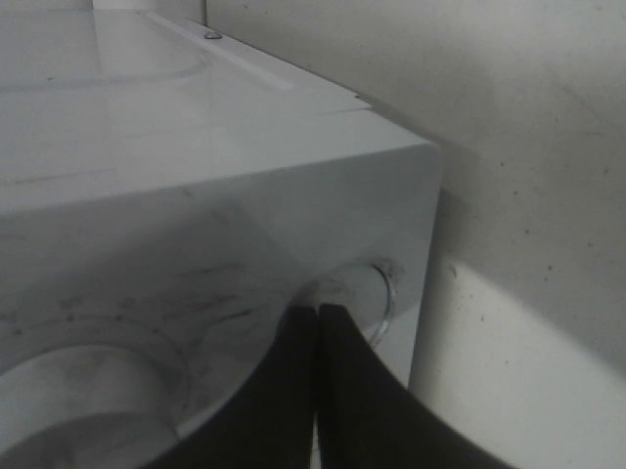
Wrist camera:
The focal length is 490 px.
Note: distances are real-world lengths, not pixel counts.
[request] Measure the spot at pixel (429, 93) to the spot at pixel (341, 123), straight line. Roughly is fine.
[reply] roughly 37 mm
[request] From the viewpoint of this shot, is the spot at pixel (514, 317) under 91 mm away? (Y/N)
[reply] N
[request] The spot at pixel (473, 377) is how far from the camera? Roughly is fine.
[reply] roughly 153 mm
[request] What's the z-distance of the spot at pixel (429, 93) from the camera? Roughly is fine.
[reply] roughly 147 mm
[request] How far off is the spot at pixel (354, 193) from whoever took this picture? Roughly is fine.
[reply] roughly 110 mm
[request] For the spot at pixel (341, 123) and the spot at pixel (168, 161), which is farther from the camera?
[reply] the spot at pixel (341, 123)
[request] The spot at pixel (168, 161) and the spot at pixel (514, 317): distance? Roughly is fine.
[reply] roughly 99 mm
